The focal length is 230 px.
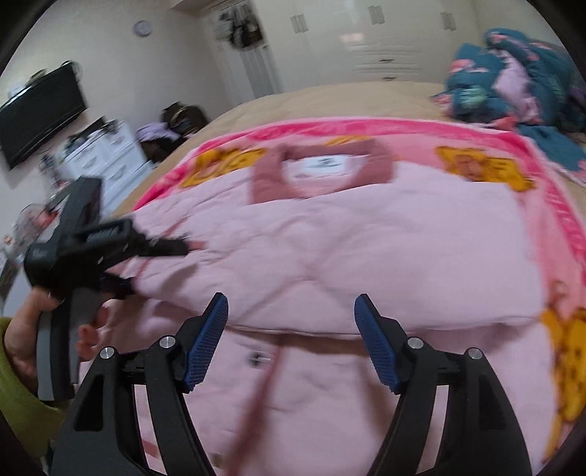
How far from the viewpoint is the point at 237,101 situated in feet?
9.453

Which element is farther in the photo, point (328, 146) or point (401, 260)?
point (328, 146)

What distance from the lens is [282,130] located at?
0.587 m

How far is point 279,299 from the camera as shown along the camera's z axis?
0.176m

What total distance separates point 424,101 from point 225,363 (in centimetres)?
107.7

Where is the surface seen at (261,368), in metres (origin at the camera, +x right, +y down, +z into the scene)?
(-0.024, 0.104, 0.161)

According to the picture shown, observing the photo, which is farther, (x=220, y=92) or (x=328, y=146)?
(x=220, y=92)

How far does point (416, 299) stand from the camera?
5.38 inches

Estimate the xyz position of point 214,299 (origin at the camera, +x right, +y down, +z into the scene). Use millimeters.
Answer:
(-38, 29, 104)

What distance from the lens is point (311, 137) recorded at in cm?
51.5

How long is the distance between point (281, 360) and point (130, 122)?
2239 mm

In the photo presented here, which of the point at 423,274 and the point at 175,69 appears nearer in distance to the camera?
the point at 423,274

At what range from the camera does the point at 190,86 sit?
6.791ft

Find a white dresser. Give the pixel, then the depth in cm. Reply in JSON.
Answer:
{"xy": [110, 157], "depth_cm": 106.8}

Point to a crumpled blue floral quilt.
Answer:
(513, 73)

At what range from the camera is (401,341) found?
7.4 cm

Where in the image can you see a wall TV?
(40, 117)

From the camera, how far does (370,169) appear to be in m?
0.301

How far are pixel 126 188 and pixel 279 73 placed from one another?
6.374 feet

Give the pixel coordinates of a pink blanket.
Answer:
(549, 205)

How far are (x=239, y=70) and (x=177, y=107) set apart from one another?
1.378 meters
